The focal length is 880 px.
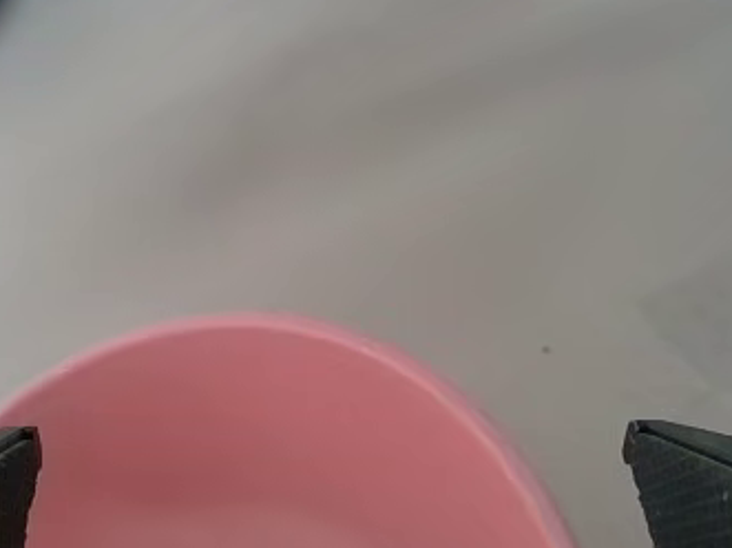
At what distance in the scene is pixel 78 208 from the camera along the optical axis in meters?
0.282

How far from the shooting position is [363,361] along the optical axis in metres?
0.134

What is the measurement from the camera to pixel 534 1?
256mm

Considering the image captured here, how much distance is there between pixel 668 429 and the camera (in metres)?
0.101

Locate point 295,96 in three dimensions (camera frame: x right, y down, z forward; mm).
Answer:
(-22, -53, 271)

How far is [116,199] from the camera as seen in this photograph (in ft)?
0.907

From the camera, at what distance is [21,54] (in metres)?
0.356

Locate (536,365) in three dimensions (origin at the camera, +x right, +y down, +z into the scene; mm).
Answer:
(36, 20, 190)

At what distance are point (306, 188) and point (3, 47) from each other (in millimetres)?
196

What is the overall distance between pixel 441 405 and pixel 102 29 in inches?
10.44

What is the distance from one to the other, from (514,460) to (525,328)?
3.00 inches

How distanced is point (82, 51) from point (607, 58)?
200 mm

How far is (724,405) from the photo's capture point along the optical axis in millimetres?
174

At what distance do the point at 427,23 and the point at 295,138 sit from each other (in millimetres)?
51

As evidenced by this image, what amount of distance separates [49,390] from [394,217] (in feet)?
0.357

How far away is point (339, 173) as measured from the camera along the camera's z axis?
0.245 metres

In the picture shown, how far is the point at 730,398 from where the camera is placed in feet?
0.571

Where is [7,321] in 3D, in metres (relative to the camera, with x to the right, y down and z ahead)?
(-0.113, 0.014, 0.263)
